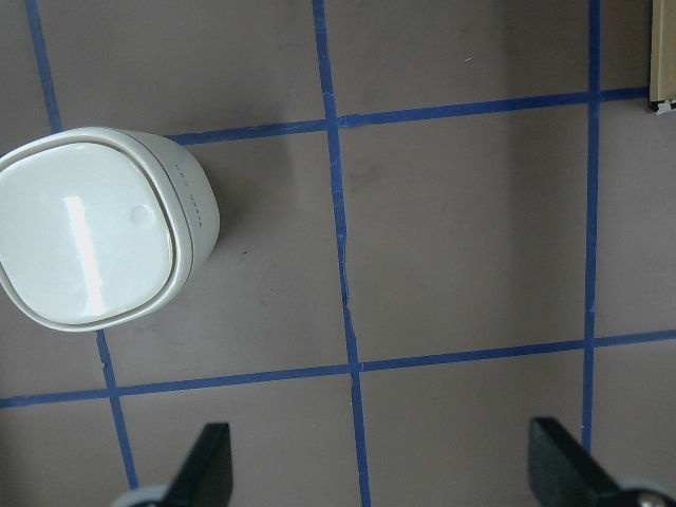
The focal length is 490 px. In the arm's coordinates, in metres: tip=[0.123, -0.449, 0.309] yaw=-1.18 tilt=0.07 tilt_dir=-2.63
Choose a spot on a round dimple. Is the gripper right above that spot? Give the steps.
Round dimple: pixel (142, 213)
Going straight down, the gripper lands at: (350, 260)
Error right in the picture ~ -0.138 m
Error up in the picture ~ 0.060 m
Picture right, in the arm's axes = (cos(yaw), sin(yaw)) = (cos(-1.18), sin(-1.18)) = (0.381, -0.925)
Picture up, in the arm's axes = (-sin(yaw), cos(yaw)) = (0.925, 0.381)
Move = error right * picture right + error up * picture up = -0.138 * (0.381, -0.925) + 0.060 * (0.925, 0.381) = (0.003, 0.151) m
Target = tip + move = (0.123, -0.449) + (0.003, 0.151) = (0.126, -0.298) m
Length of the move = sqrt(0.003**2 + 0.151**2) = 0.151 m
Lined up (within 0.02 m)? 0.151 >= 0.02, so no
